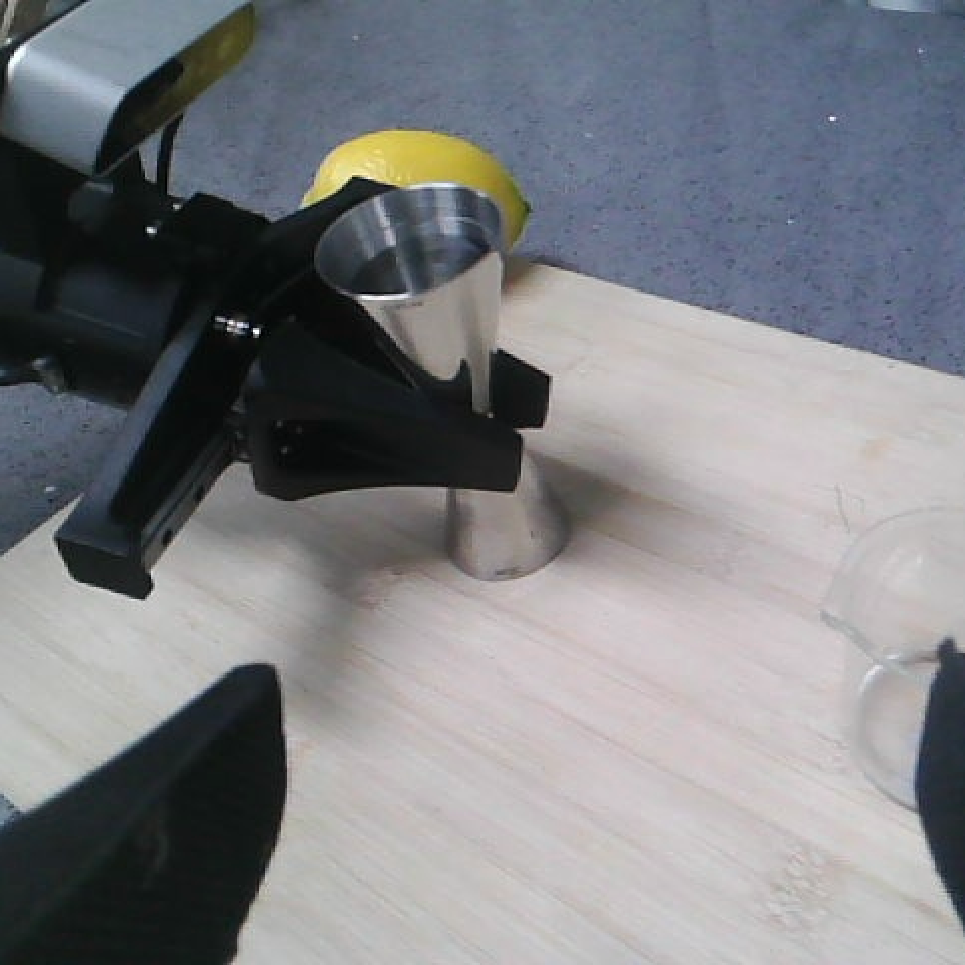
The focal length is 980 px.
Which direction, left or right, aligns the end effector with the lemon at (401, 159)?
left
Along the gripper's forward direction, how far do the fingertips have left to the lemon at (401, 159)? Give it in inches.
12.1 in
